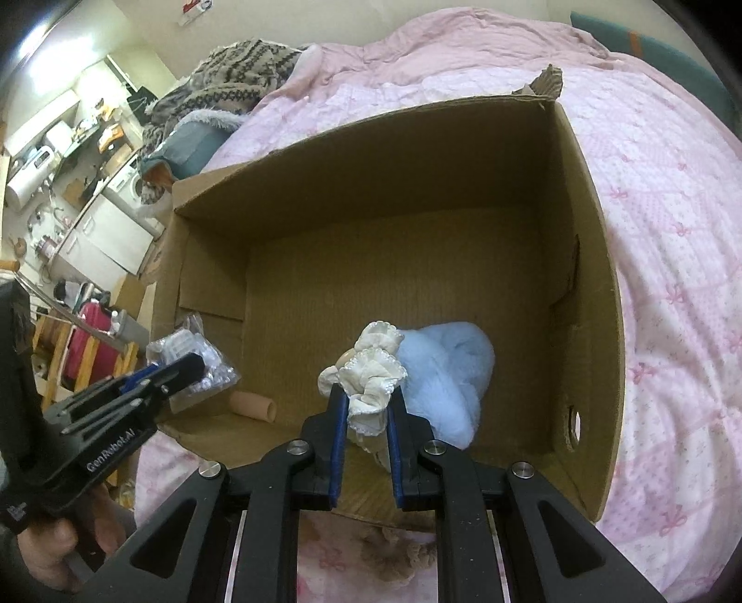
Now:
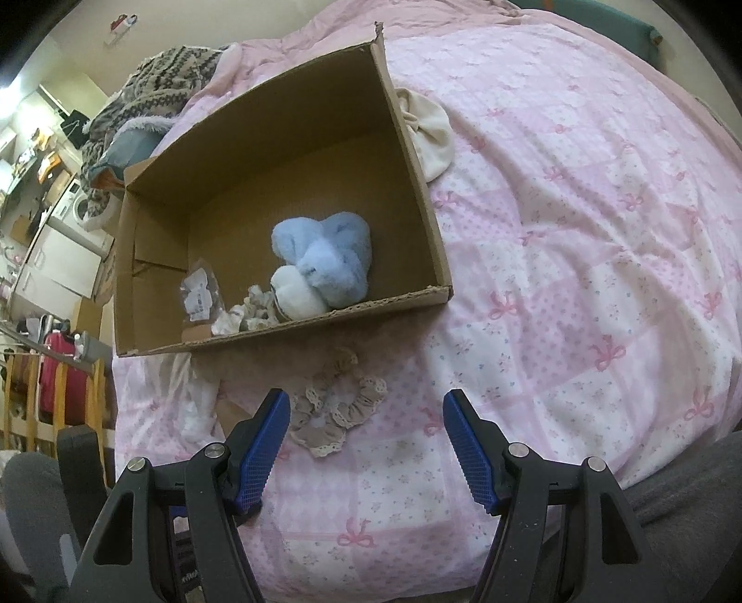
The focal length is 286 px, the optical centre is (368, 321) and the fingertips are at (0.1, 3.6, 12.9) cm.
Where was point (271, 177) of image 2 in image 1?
[363, 232]
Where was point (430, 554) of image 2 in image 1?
out of view
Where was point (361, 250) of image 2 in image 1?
[481, 382]
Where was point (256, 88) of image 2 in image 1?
[371, 119]
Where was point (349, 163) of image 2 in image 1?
[473, 243]
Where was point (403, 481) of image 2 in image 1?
out of view
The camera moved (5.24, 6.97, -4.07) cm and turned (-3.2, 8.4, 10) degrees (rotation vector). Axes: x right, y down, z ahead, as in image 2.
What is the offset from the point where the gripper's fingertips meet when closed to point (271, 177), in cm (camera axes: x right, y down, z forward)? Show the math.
Match in image 1: (363, 232)
Lens distortion: too large to triangulate
Estimated depth ≈ 25.9 cm
Right of the camera ≈ -10.2 cm
Down from the camera ≈ -15.1 cm
Offset = (right, down, depth) - fingertips = (-10.2, -15.1, 25.9) - (0.1, 3.6, 12.9) = (-10.3, -18.7, 13.0) cm
Would closing now pinch that exact spot? no
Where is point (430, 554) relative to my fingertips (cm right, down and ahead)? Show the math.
Match in image 1: out of view, so can't triangulate
Estimated depth ≈ 12.5 cm
Right of the camera ≈ 3.6 cm
Down from the camera ≈ 13.8 cm
Offset = (right, down, depth) - fingertips = (3.6, 13.8, 12.5) - (0.1, 3.6, 12.9) = (3.5, 10.2, -0.4) cm
Would closing now pinch that exact spot? no
